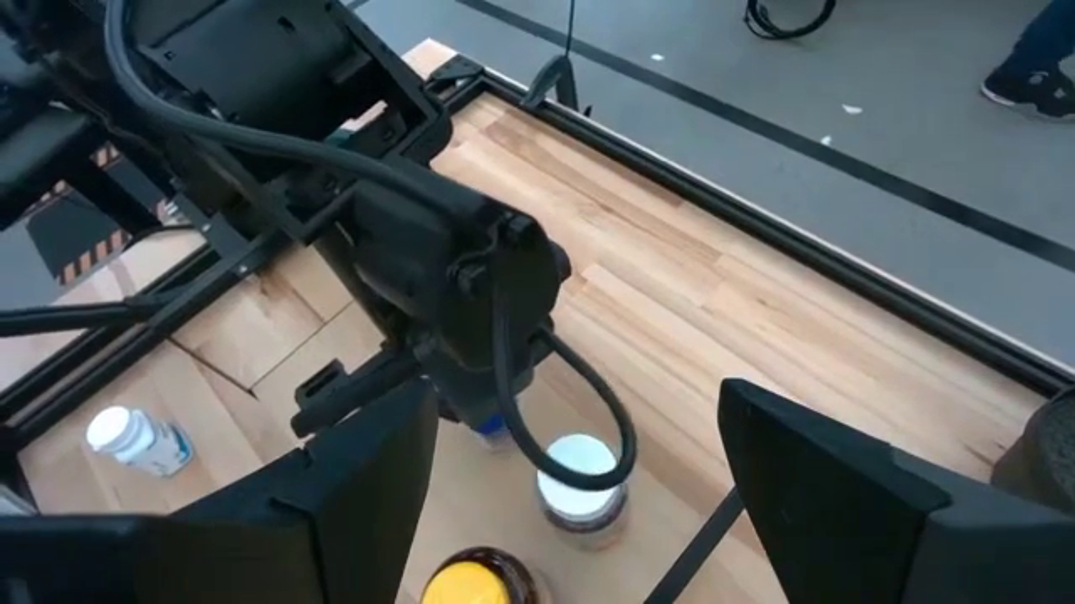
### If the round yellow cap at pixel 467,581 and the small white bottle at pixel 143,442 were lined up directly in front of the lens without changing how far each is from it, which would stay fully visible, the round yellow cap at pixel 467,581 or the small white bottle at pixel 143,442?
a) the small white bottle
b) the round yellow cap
b) the round yellow cap

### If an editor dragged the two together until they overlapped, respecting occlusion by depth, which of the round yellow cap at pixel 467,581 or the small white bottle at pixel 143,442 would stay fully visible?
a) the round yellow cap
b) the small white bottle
a) the round yellow cap

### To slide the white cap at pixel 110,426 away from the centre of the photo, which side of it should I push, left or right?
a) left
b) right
b) right

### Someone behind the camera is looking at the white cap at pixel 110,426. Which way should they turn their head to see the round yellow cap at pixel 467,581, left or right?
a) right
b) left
a) right

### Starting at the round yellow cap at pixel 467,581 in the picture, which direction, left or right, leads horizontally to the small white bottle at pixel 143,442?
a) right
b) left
b) left

